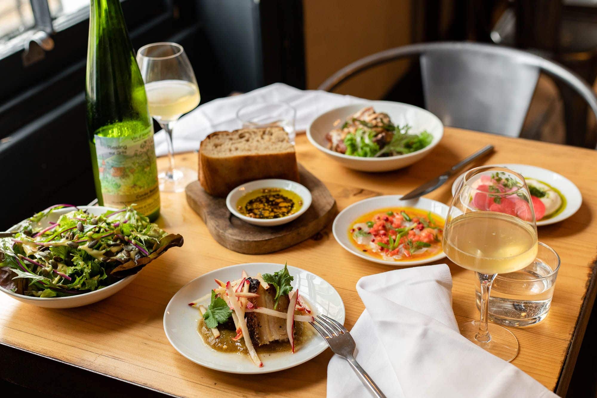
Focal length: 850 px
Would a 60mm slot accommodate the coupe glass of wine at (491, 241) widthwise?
no
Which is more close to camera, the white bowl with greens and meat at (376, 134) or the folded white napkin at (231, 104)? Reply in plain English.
Should be the white bowl with greens and meat.
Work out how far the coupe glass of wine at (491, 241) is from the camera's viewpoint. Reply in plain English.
Roughly 883mm from the viewpoint.
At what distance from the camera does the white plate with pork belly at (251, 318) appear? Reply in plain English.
Close to 917mm.
